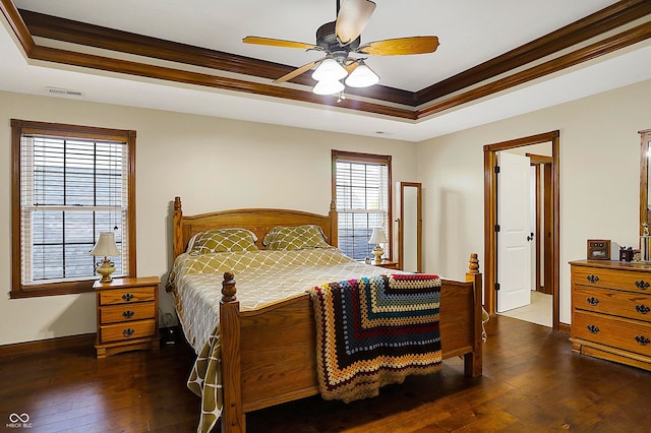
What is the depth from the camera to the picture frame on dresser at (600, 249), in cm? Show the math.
Edges: (586, 249), (611, 249)
Real size across the line of sight ≈ 21.8 cm
Apparent size = 611 - 586 = 25 px
Focal length ≈ 380 px
Distance from the camera = focal length · real size / apparent size = 380 · 21.8 / 25 = 331.4 cm
